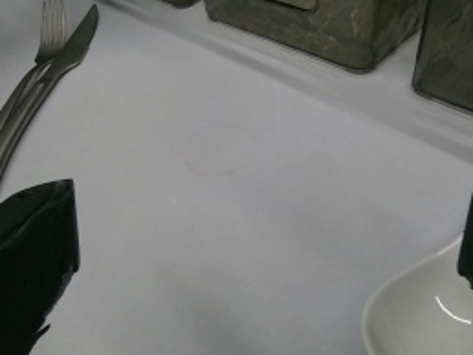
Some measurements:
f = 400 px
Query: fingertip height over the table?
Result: 63mm
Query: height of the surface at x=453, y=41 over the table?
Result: 35mm
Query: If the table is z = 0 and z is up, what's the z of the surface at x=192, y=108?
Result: 0mm
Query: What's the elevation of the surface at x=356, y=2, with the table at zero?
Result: 42mm
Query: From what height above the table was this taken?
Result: 149mm
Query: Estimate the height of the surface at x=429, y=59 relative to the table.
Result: 22mm
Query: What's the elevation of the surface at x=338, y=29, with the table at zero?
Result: 24mm
